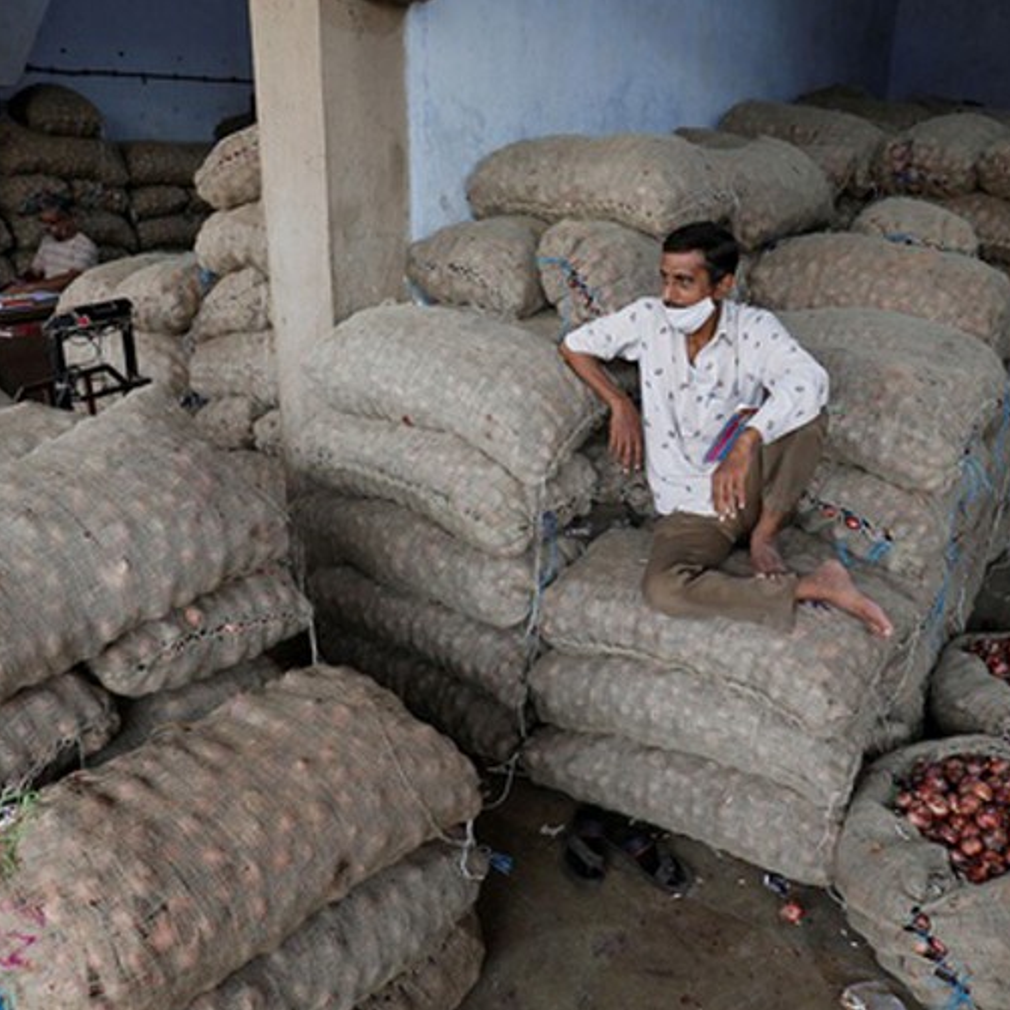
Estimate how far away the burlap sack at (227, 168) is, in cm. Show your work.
Opposite edges: (228, 135), (227, 210)
Actual size ≈ 30.1 cm
Size in pixels = sqrt((228 - 227)^2 + (210 - 135)^2) = 75 px
Focal length ≈ 980 px
Depth = focal length * actual size / size in pixels = 980 * 30.1 / 75 = 393.3 cm
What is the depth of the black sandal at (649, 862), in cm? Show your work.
Opposite edges: (623, 823), (690, 888)
Actual size ≈ 25.9 cm
Size in pixels = sqrt((690 - 623)^2 + (888 - 823)^2) = 93 px
Depth = focal length * actual size / size in pixels = 980 * 25.9 / 93 = 272.9 cm
